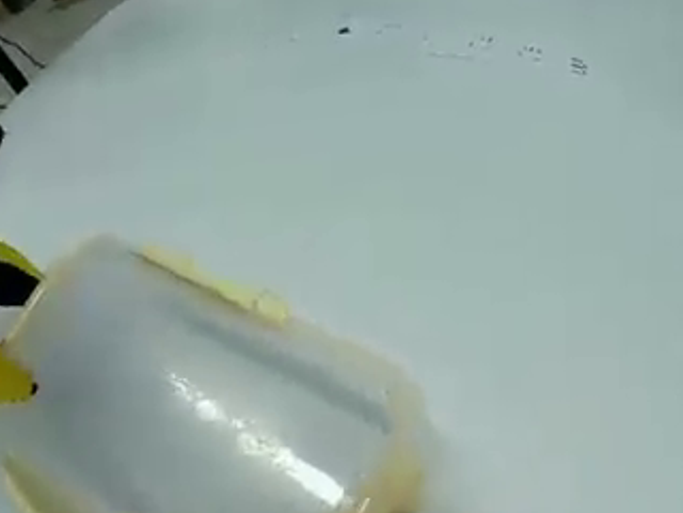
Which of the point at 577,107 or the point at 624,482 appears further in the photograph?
the point at 577,107

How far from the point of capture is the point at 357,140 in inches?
11.67

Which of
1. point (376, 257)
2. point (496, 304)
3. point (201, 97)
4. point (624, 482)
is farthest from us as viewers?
point (201, 97)

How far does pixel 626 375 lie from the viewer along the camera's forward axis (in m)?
0.181

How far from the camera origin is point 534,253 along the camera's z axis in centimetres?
22.7

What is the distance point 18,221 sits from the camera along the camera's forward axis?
0.336 m

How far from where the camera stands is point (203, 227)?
0.278 meters

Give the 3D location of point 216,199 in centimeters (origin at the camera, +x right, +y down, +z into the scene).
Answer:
(-8.2, -3.8, 28.9)

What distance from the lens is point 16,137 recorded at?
1.444 feet

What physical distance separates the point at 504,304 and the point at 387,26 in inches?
11.48

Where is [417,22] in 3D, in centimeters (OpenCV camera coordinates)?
(7.6, -21.9, 37.8)

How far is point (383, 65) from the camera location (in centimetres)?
34.3

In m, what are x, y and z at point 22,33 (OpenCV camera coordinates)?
(-3.140, -2.465, 3.373)

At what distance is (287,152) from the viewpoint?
0.990ft

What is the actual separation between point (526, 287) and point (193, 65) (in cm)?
37.2

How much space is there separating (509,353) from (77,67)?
619 mm

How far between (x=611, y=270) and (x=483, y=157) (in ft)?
0.343

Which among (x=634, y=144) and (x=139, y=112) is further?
(x=139, y=112)

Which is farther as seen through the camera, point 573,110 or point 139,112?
point 139,112

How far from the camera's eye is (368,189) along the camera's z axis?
0.270 m

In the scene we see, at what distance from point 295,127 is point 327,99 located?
0.121 feet

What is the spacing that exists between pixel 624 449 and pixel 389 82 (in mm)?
288

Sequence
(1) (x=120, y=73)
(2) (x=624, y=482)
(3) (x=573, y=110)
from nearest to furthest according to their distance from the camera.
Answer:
(2) (x=624, y=482) < (3) (x=573, y=110) < (1) (x=120, y=73)
